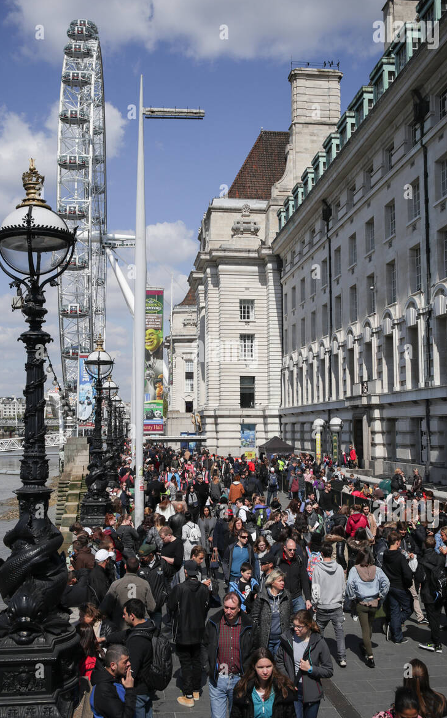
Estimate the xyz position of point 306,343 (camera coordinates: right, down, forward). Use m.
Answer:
(5.77, -1.06, 47.11)

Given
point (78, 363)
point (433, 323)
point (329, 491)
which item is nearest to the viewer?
point (329, 491)

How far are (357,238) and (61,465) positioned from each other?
32.9 meters

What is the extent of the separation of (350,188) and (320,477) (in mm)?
18695

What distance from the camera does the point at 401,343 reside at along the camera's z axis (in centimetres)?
2846

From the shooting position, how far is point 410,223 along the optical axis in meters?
27.5

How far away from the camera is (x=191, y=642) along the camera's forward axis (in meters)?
7.51

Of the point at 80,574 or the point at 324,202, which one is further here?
the point at 324,202

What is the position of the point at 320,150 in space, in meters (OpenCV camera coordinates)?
(7.98, -17.11, 56.19)

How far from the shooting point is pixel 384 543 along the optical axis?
446 inches

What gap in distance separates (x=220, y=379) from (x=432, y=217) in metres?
32.3

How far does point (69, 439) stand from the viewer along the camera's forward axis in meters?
40.7

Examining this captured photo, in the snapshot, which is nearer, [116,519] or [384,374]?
[116,519]

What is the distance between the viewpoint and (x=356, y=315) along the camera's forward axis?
35.9m

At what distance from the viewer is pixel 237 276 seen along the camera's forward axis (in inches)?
2247

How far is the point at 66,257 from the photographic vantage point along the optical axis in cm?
674

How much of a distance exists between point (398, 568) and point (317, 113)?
52136 mm

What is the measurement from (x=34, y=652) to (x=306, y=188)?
45919 millimetres

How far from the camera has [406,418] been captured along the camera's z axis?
90.8 ft

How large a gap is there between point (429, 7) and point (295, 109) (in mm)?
32516

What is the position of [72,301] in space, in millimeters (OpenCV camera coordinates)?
(-16555, -6328, 74773)

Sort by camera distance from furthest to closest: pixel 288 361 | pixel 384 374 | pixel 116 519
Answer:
1. pixel 288 361
2. pixel 384 374
3. pixel 116 519

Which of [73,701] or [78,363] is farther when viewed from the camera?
[78,363]
